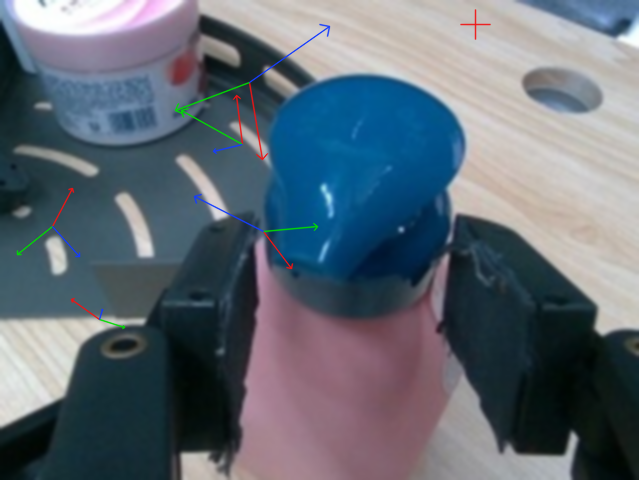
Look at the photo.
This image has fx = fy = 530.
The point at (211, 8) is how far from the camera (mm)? 401mm
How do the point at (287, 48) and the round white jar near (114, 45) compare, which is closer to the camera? The round white jar near (114, 45)
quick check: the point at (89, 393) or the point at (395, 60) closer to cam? The point at (89, 393)
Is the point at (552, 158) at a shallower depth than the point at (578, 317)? No
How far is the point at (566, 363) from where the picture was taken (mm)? 75mm
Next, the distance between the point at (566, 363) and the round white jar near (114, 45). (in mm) 244mm
